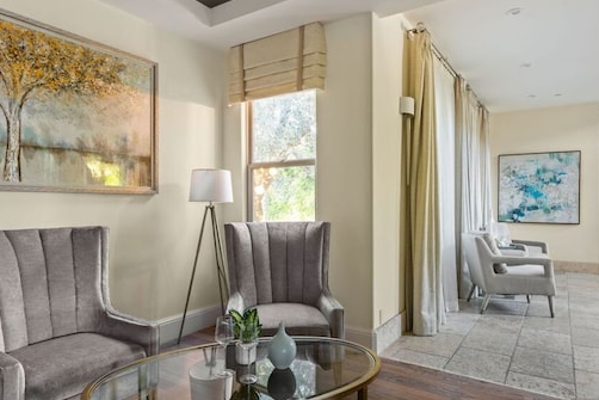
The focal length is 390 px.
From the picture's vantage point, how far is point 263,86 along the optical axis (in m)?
3.58

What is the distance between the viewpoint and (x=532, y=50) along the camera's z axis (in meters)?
4.33

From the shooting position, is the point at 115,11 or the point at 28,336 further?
the point at 115,11

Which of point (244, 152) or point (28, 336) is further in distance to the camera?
point (244, 152)

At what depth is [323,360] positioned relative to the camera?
1.84m

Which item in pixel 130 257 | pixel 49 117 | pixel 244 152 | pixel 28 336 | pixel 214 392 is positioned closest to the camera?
pixel 214 392

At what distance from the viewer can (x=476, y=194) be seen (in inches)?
221

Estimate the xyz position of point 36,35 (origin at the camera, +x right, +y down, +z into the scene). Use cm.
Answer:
(-170, -106, 259)

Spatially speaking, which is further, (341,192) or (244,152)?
(244,152)

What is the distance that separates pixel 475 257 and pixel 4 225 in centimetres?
426

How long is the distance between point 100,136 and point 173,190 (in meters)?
0.77

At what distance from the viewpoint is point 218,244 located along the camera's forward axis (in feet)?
12.3

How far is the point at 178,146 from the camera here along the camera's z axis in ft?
11.6

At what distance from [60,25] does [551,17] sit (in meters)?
4.09

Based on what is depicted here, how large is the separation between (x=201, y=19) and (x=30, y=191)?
1.86 meters

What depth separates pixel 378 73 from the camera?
3.13m

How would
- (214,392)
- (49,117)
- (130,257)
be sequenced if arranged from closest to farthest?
(214,392)
(49,117)
(130,257)

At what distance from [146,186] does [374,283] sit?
2.01 metres

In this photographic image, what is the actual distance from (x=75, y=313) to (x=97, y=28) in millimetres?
2051

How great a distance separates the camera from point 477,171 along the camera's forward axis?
227 inches

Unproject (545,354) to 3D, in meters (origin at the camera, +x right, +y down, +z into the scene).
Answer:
(1.94, 1.21, 2.99)

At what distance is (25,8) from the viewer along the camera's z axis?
256cm

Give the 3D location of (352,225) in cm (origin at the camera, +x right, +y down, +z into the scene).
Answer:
(43, 20, 312)
